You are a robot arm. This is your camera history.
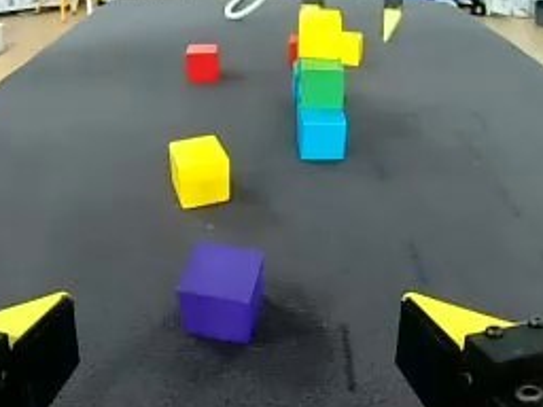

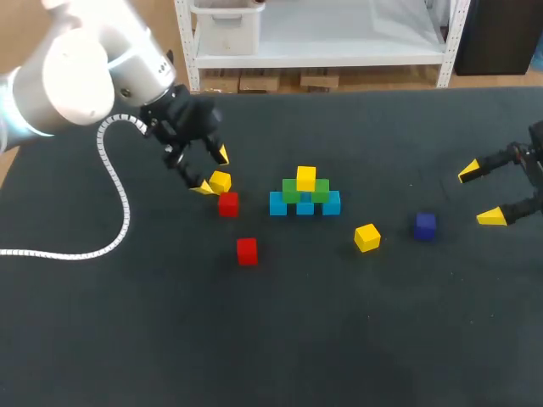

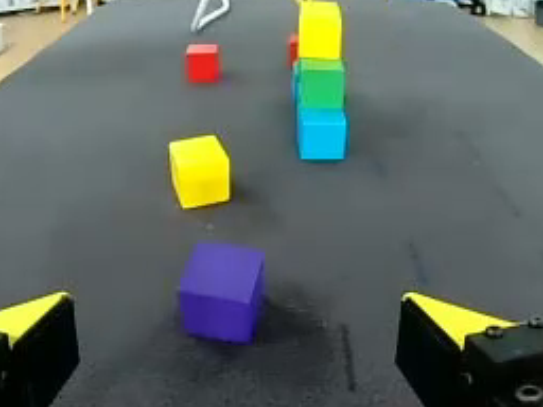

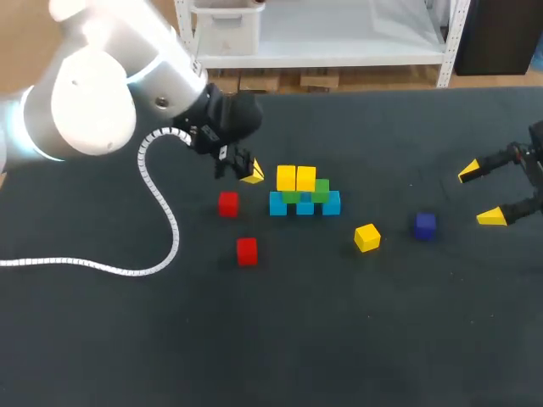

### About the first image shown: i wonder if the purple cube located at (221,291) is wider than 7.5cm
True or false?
false

